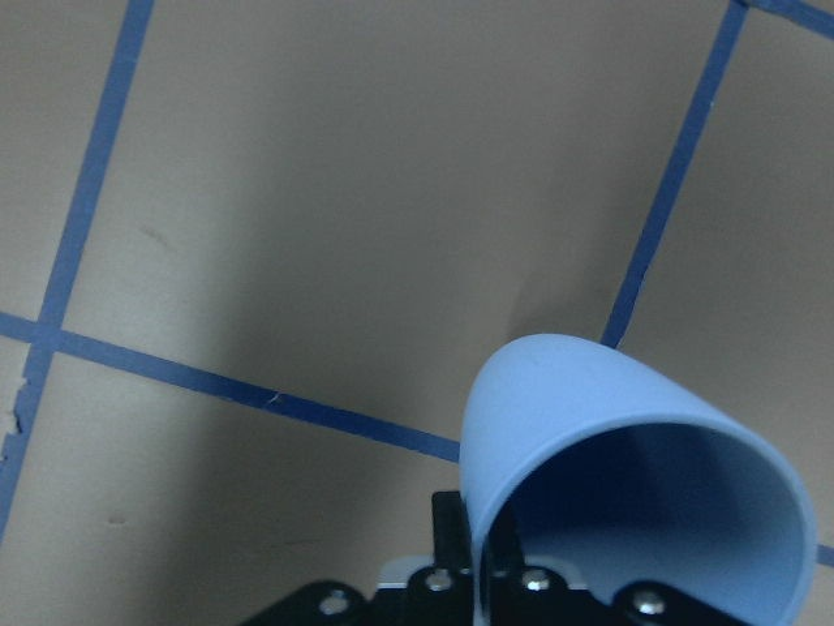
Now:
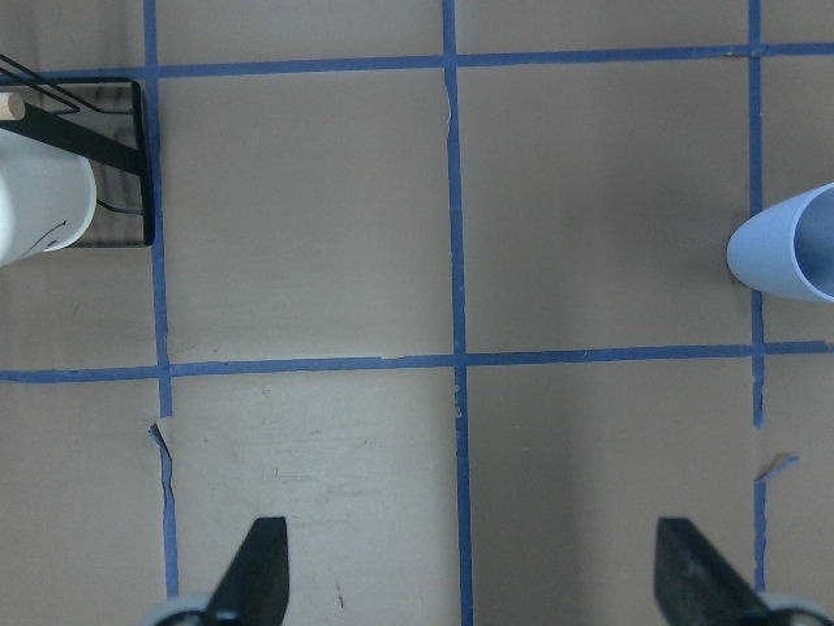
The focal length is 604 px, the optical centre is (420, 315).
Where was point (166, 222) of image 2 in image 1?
out of view
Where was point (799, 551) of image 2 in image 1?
out of view
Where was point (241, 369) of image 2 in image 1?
out of view
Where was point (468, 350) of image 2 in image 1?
[68, 324]
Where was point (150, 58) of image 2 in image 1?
out of view
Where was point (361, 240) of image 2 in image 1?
out of view
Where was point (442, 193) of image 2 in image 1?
[106, 19]
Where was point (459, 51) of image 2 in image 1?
out of view
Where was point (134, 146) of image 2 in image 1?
out of view
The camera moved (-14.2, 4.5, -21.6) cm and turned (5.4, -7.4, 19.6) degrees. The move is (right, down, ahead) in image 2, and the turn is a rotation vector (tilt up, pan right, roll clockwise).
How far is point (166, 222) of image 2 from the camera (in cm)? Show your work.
In image 1: out of view, so can't triangulate
Depth ≈ 48.9 cm
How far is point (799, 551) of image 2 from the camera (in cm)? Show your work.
In image 1: out of view, so can't triangulate
Depth ≈ 49.2 cm
